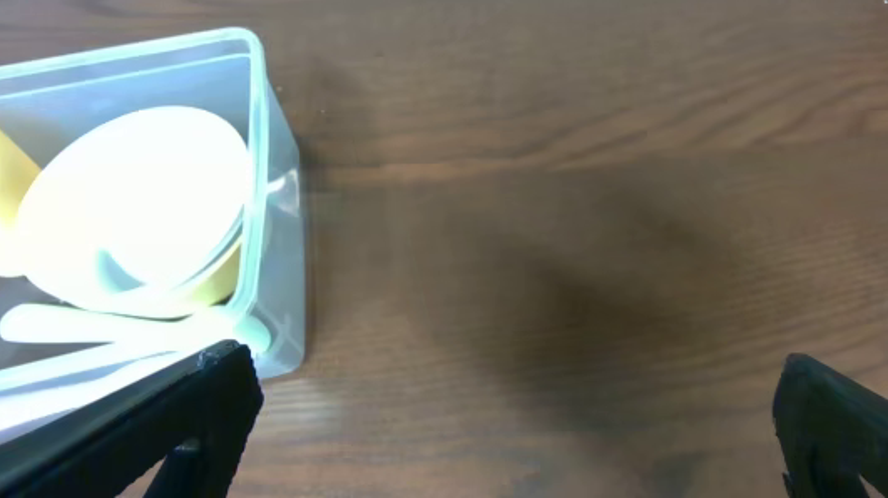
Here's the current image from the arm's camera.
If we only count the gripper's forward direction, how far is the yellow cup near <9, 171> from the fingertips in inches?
7.8
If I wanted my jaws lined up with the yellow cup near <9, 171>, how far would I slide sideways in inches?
left by 10.7
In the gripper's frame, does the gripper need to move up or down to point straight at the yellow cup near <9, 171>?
down
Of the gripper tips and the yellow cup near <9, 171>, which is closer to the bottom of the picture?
the gripper tips
